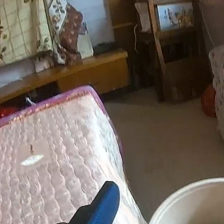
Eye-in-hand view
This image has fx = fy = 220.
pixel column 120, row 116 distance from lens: 5 ft
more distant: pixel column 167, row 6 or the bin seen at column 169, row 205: pixel column 167, row 6
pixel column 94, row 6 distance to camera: 6 ft
